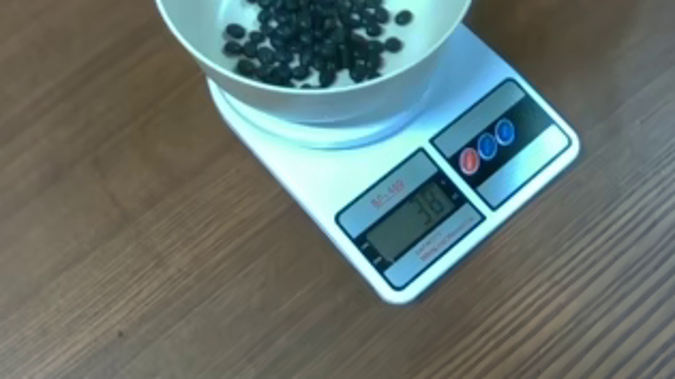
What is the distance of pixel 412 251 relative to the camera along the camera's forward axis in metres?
0.38

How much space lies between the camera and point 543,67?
450 millimetres

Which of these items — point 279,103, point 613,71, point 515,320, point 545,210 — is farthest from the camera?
point 613,71

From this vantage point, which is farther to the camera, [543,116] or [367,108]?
[543,116]

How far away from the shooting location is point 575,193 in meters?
0.41

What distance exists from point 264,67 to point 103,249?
0.14 m

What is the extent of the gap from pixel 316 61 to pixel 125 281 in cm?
16.8

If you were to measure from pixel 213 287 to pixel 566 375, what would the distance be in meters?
0.20

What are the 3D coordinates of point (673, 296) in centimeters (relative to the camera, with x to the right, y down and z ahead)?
(19.1, 6.1, 39.1)

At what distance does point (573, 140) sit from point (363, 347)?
0.17 m

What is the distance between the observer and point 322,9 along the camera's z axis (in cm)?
41.2

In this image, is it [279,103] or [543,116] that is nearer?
[279,103]

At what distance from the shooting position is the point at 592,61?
45.1 cm

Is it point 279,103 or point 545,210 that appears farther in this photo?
point 545,210

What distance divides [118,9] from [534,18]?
0.911ft

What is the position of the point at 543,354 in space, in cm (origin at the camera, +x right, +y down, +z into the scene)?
(11.3, 9.1, 38.0)

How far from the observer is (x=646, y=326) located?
1.263 ft

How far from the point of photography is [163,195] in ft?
1.37

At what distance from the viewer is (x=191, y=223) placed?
0.41m

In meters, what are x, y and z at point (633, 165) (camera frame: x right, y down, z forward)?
(0.180, -0.014, 0.422)

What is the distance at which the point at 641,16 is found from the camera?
0.46m

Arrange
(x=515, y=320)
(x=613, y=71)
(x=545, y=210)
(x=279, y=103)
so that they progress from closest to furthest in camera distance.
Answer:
(x=279, y=103) → (x=515, y=320) → (x=545, y=210) → (x=613, y=71)

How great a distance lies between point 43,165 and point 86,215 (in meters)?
0.04
